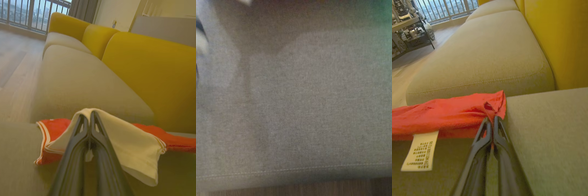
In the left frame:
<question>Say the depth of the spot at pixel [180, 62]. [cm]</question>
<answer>66.8</answer>
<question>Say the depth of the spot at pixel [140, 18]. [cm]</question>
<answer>155.7</answer>
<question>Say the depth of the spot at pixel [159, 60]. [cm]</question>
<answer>78.3</answer>
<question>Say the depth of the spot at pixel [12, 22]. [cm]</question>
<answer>299.8</answer>
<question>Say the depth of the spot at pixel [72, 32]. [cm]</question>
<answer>245.8</answer>
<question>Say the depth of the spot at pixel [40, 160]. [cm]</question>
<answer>21.0</answer>
